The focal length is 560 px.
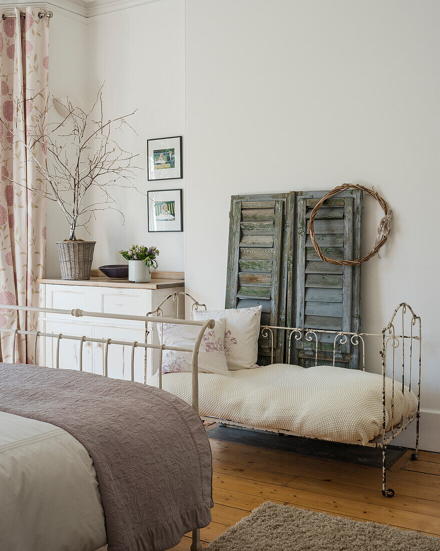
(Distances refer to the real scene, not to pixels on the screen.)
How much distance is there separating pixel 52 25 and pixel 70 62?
0.28 metres

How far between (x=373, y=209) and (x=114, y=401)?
1957mm

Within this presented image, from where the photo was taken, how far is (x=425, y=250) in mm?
2996

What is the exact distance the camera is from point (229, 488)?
2.56 meters

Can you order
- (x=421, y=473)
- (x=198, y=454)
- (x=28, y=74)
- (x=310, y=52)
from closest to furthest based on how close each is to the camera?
1. (x=198, y=454)
2. (x=421, y=473)
3. (x=310, y=52)
4. (x=28, y=74)

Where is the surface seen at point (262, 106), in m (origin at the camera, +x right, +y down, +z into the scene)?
(0.26, -1.04, 3.44)

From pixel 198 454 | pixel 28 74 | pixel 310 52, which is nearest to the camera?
pixel 198 454

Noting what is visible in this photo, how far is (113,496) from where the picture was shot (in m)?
1.49

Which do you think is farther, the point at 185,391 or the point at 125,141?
the point at 125,141

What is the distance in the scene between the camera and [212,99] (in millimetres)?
3600

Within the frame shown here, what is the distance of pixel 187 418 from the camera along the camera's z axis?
186cm

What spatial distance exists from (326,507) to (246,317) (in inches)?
47.4

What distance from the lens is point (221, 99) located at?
3570mm

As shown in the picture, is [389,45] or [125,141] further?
[125,141]

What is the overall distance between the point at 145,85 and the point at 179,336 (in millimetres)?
2120

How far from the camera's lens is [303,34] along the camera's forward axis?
10.8 ft

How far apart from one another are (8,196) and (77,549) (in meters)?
3.24

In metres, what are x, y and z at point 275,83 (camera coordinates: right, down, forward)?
(0.34, -1.16, 3.38)

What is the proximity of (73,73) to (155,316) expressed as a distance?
7.18 feet

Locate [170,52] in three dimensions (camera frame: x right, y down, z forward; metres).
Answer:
(-0.36, -1.65, 4.14)

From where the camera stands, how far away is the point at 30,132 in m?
4.07

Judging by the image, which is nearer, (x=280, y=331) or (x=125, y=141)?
(x=280, y=331)

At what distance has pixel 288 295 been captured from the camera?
3.28 m
